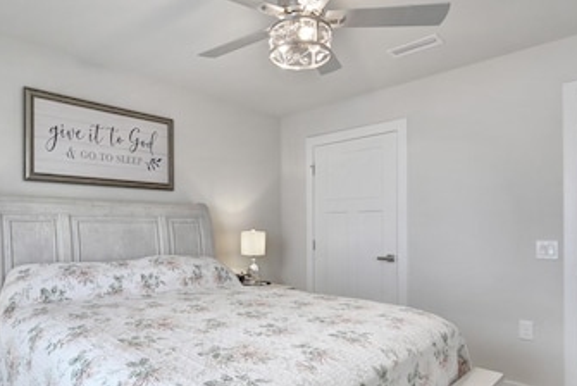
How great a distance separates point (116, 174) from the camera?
3.17 meters

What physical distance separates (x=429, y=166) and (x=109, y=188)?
2618 millimetres

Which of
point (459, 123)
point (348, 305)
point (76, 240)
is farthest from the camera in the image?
point (459, 123)

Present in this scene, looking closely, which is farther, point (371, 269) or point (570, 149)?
point (371, 269)

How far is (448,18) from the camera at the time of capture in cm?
261

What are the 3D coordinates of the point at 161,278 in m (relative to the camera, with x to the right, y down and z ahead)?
(-0.89, 0.60, 2.71)

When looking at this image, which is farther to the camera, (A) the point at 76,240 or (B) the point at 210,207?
(B) the point at 210,207

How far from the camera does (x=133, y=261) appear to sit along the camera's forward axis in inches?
110

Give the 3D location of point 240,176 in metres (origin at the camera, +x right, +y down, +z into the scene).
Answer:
(-0.51, -0.14, 4.15)

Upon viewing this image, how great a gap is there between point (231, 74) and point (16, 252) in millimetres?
2075

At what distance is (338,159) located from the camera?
413 cm

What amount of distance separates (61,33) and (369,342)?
8.82 feet

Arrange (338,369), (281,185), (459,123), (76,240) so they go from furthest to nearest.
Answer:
(281,185), (459,123), (76,240), (338,369)

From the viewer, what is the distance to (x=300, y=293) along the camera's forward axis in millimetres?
2656

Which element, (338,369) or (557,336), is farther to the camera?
(557,336)

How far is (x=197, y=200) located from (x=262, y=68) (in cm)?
130

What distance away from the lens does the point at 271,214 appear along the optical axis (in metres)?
4.46

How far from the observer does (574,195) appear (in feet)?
9.26

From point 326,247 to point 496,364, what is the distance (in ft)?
5.89

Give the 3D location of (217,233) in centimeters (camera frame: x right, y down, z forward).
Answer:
(-70, 42, 388)

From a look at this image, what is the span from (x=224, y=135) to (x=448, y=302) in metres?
2.53

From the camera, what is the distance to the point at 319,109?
14.2 feet

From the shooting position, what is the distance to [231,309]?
6.79 feet
